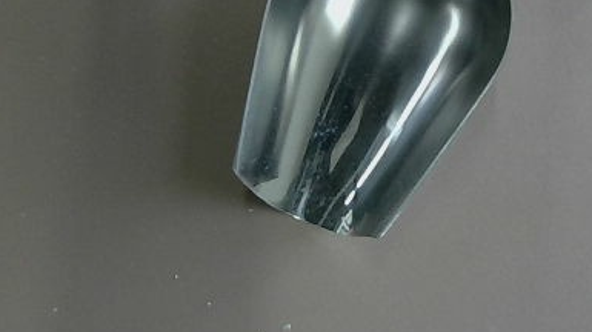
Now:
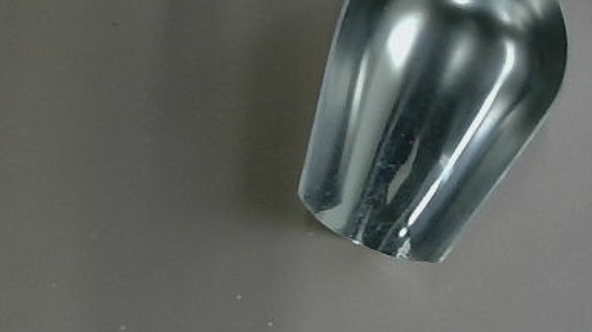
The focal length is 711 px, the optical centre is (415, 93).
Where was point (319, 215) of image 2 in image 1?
[255, 189]
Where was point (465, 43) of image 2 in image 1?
[407, 9]
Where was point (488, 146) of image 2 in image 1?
[432, 116]
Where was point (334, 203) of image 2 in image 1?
[272, 177]
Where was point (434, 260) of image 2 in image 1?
[376, 235]
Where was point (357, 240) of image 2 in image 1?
[297, 215]
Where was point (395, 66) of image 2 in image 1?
[334, 34]
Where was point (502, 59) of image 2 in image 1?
[446, 25]
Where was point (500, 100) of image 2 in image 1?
[444, 68]
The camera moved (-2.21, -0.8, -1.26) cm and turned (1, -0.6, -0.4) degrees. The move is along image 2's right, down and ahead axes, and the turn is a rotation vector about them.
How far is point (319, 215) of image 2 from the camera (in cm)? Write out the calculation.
In image 1: (255, 189)
Lens distortion: small
Corrected for the turn = (255, 189) rotated by (-1, 0.6, 0.4) degrees = (262, 200)
Parallax in x = 262 - 319 = -57 px
Pixels from centre = 262 - 415 = -153 px
Depth = (focal length · move right - pixels from centre · move ahead) / parallax = (711 · (-2.21) - (-153) · (-1.26)) / (-57) = (-1571.31 - 192.78) / (-57) = -1764.09 / (-57) = 30.9 cm
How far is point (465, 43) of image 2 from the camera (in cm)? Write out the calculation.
In image 1: (407, 9)
Lens distortion: small
Corrected for the turn = (407, 9) rotated by (-1, 0.6, 0.4) degrees = (415, 22)
Parallax in x = 415 - 465 = -50 px
Pixels from centre = 415 - 415 = 0 px
Depth = (focal length · move right - pixels from centre · move ahead) / parallax = (711 · (-2.21) - 0 · (-1.26)) / (-50) = (-1571.31 - 0) / (-50) = -1571.31 / (-50) = 31.4 cm
